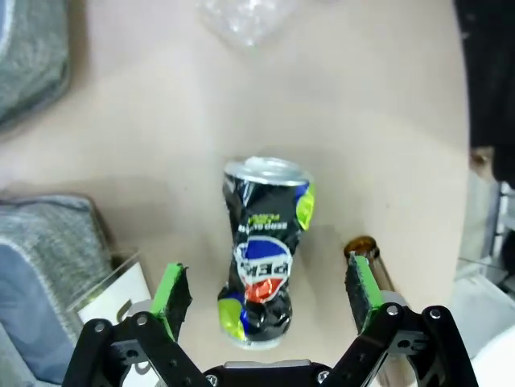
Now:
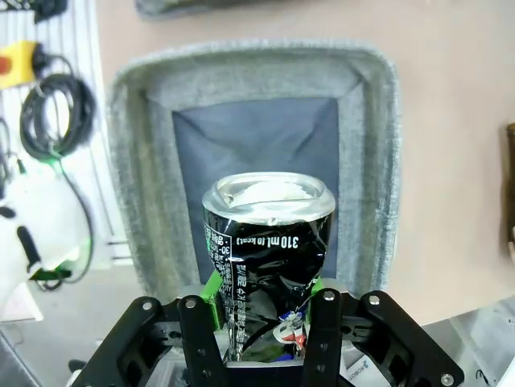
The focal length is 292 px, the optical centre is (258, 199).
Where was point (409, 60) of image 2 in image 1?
[158, 175]
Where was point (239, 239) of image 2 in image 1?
moved
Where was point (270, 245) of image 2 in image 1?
moved
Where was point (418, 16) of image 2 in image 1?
[170, 99]
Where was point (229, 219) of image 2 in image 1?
moved
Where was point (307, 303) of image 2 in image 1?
on the gripper
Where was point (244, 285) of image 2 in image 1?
moved
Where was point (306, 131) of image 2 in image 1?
hidden
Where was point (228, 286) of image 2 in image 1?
moved
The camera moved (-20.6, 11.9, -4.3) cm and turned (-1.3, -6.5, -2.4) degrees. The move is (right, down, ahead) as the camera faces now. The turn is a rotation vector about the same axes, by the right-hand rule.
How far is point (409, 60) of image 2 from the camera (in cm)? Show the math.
Same point in image 1: (158, 175)
Lens distortion: too large to triangulate
Depth by eye ≈ 25.2 cm
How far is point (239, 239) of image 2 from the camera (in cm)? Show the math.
Same point in image 1: it moved, so can't triangulate
Depth by eye ≈ 10.8 cm
